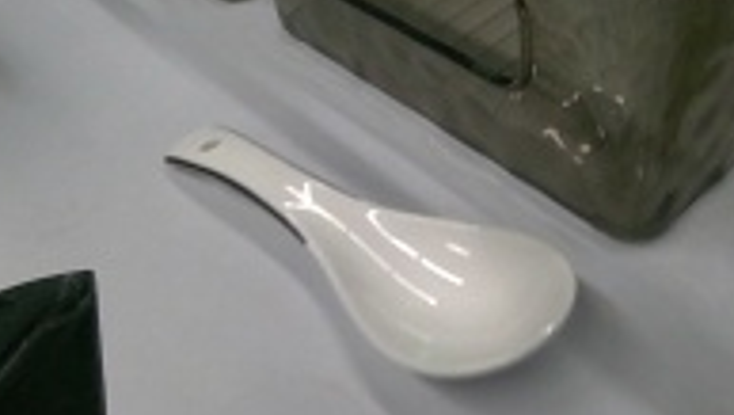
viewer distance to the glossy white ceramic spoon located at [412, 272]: 7.7 in
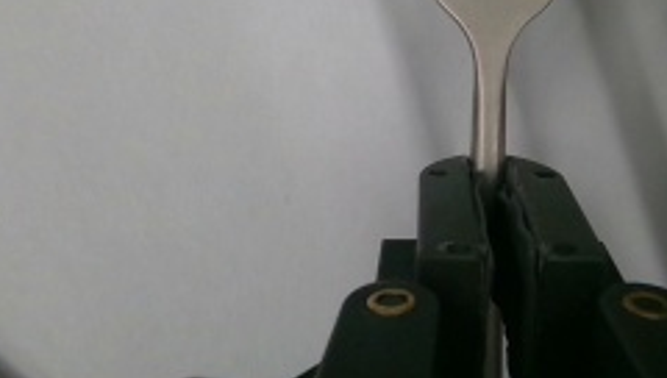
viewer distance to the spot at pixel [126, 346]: 5.2 in
